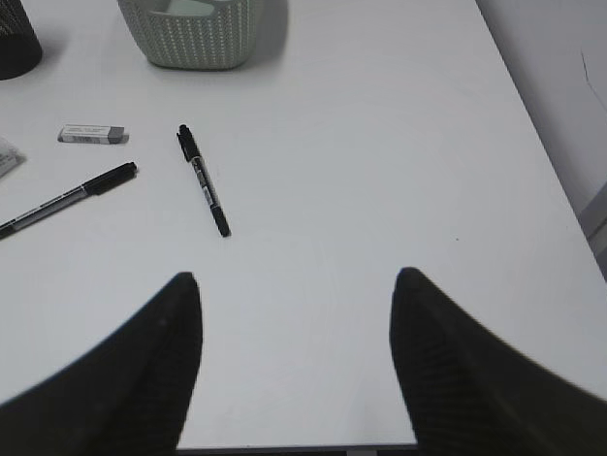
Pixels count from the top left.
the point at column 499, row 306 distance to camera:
37 centimeters.
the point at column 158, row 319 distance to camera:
9 centimeters.
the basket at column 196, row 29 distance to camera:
47 centimeters.
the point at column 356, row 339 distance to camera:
35 centimeters.
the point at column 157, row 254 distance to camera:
39 centimeters.
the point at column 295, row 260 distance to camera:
39 centimeters.
